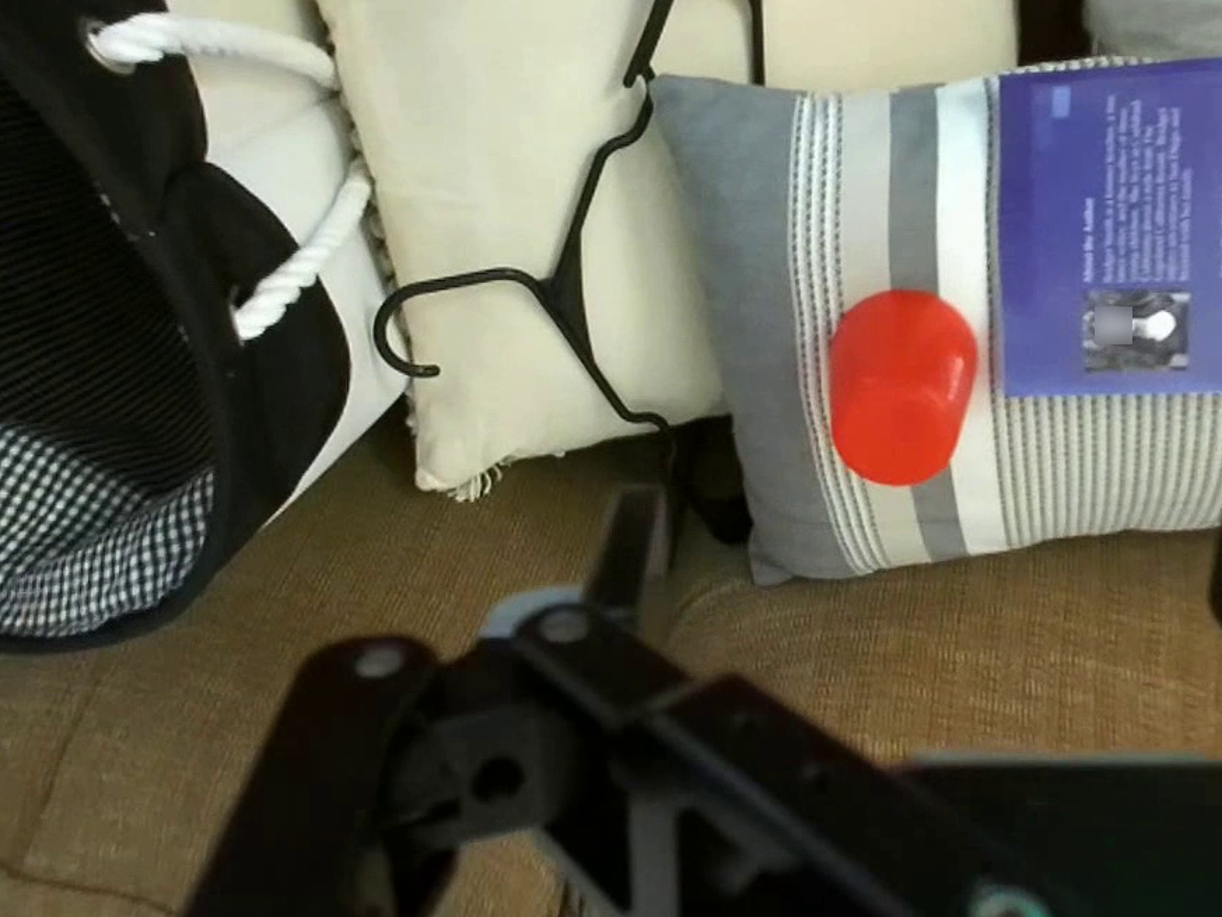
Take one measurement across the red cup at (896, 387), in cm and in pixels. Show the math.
Real span ≈ 6.5 cm
Edge pixels: (830, 387), (972, 387)
Apparent span = 972 - 830 = 142 px
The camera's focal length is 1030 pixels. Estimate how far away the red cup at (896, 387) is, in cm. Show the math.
Depth = focal length * real span / apparent span = 1030 * 6.5 / 142 = 47.1 cm
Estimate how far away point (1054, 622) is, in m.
0.64
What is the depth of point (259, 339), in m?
0.43
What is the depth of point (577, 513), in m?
0.69
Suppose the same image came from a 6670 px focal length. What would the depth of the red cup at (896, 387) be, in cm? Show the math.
Depth = focal length * real span / apparent span = 6670 * 6.5 / 142 = 305.3 cm
